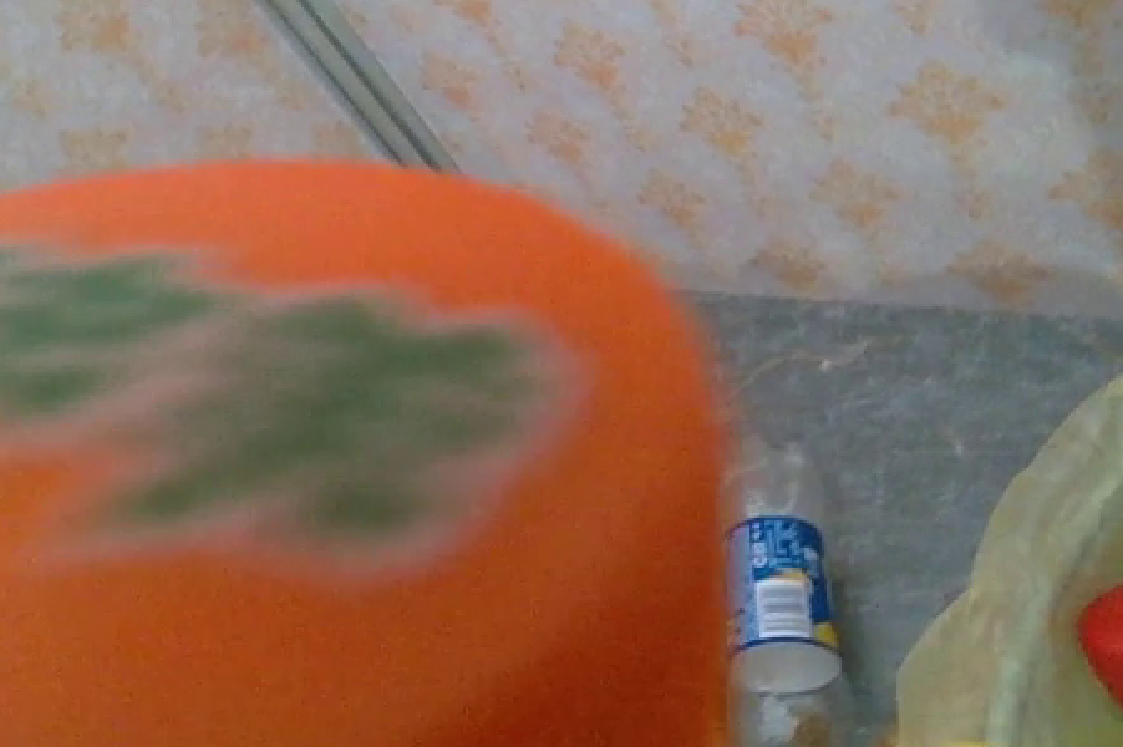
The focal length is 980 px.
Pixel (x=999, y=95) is 16 centimeters above the floor.
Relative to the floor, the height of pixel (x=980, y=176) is 11 centimeters.
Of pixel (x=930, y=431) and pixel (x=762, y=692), pixel (x=762, y=692) is higher.
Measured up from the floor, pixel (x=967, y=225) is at 7 centimeters.
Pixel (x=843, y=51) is 20 centimeters above the floor.
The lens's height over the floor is 49 centimeters.
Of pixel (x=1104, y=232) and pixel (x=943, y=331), pixel (x=943, y=331) is lower.
